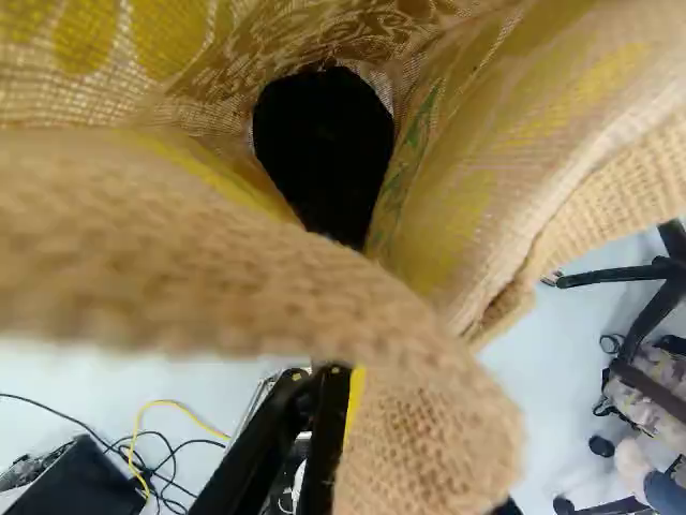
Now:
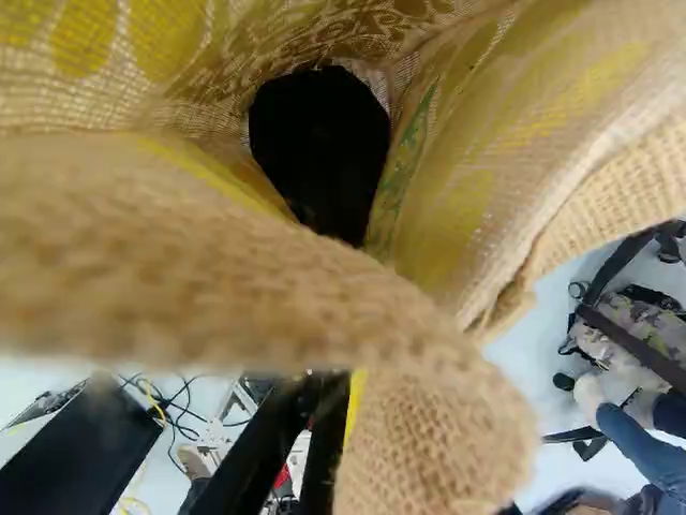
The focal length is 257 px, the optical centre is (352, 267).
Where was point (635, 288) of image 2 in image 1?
[671, 338]
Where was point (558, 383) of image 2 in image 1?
[596, 448]
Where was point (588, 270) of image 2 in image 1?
[621, 322]
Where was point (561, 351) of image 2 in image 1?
[596, 411]
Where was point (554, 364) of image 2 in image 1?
[589, 425]
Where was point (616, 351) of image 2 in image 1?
[661, 415]
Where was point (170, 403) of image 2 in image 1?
[154, 473]
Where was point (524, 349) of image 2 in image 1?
[555, 411]
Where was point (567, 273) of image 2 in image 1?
[597, 323]
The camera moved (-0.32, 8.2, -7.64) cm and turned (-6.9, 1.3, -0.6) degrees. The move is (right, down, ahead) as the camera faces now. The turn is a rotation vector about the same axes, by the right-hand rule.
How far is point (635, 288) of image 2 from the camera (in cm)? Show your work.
Match in image 1: (671, 338)
Lens distortion: too large to triangulate
Estimated depth ≈ 108.2 cm
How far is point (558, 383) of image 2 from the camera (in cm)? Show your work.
Match in image 1: (596, 448)
Lens distortion: too large to triangulate
Estimated depth ≈ 123.1 cm
